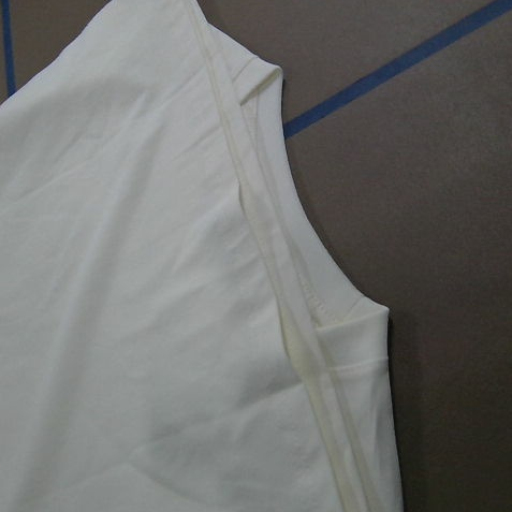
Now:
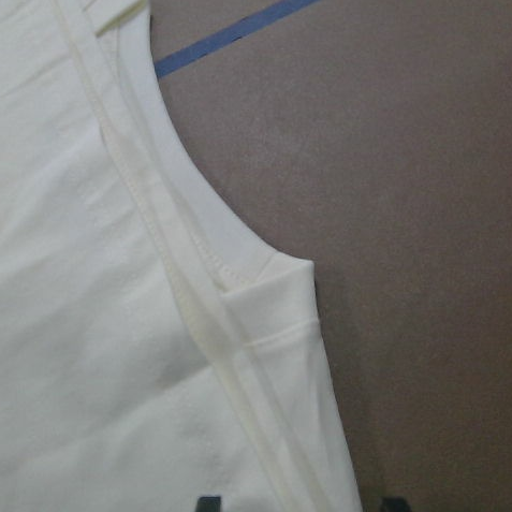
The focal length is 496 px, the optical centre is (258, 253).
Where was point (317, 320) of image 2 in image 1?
[385, 358]
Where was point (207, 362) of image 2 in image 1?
[300, 379]
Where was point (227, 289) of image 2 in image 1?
[321, 324]
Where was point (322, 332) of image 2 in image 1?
[389, 367]
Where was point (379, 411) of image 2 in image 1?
[428, 437]
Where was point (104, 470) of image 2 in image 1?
[230, 443]
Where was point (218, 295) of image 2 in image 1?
[314, 329]
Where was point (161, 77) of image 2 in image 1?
[289, 137]
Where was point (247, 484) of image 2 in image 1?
[321, 472]
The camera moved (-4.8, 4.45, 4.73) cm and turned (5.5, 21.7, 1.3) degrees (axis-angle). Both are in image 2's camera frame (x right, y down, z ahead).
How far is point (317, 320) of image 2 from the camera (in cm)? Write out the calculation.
In image 1: (385, 358)
Lens distortion: small
Without the rotation = (385, 358) rotated by (-5.5, -21.7, -1.3) degrees = (198, 405)
Parallax in x = 198 - 317 = -119 px
Pixels from centre = 198 - 258 = -60 px
Depth = (focal length * move right - pixels from centre * move ahead) / parallax = (496 * (-4.8) - (-60) * 4.73) / (-119) = (-2380.8 - (-283.8)) / (-119) = -2097 / (-119) = 17.6 cm
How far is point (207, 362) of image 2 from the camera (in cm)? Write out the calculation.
In image 1: (300, 379)
Lens distortion: small
Without the rotation = (300, 379) rotated by (-5.5, -21.7, -1.3) degrees = (110, 439)
Parallax in x = 110 - 207 = -97 px
Pixels from centre = 110 - 258 = -148 px
Depth = (focal length * move right - pixels from centre * move ahead) / parallax = (496 * (-4.8) - (-148) * 4.73) / (-97) = (-2380.8 - (-700.04)) / (-97) = -1680.76 / (-97) = 17.3 cm
